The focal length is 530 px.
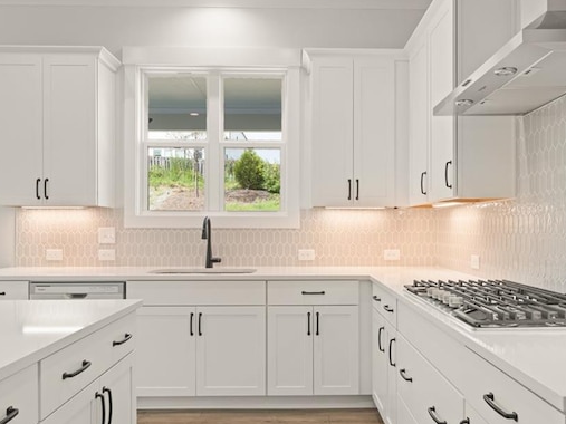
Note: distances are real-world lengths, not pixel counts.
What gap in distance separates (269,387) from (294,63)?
244 cm

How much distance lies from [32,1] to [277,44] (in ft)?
6.37

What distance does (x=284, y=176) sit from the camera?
4294mm

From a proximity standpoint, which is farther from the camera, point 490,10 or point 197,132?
point 197,132

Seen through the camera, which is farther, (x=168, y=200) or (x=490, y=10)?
(x=168, y=200)

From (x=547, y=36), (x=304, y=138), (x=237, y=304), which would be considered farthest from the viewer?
(x=304, y=138)

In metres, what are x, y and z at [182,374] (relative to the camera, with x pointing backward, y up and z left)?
(-3.57, -1.09, 0.67)

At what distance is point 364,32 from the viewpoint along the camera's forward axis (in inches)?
166

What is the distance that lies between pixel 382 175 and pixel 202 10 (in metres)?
1.93

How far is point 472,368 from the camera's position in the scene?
1526mm

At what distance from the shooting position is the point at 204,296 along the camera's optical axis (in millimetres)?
3576

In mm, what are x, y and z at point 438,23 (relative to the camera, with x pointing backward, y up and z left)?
(-3004, 1070, -884)

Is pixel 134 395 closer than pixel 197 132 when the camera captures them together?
Yes

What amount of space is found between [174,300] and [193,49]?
197cm

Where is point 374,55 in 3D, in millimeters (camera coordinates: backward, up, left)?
(-3916, 1158, -678)

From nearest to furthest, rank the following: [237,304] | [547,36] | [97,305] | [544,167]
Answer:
[547,36] → [97,305] → [544,167] → [237,304]

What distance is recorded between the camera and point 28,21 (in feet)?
14.1

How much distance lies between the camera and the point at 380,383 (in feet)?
10.6

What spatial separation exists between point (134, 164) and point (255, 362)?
181cm

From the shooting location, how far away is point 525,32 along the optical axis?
59.8 inches

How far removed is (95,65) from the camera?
389 cm

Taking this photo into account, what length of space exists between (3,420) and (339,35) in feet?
12.2

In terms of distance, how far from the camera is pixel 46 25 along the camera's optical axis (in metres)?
4.30
